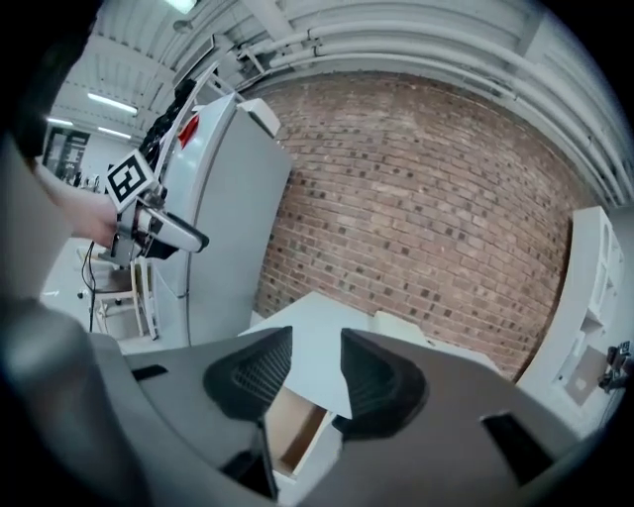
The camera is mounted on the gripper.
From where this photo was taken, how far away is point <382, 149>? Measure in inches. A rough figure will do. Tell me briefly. The estimated depth of point <382, 149> from the camera is 29 inches.
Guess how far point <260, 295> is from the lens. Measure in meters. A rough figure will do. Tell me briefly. From the lens, point <260, 295> is about 1.09 meters away.
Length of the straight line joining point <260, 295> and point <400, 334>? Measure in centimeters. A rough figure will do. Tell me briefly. Taking depth into account, point <260, 295> and point <400, 334> are 97 centimeters apart.
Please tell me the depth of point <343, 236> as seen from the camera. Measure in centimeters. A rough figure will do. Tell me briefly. Point <343, 236> sits 85 centimeters from the camera.
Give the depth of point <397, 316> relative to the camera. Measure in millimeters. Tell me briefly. Along the camera's viewing axis, point <397, 316> is 753 millimeters out.
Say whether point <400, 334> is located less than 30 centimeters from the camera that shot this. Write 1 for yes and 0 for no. 0
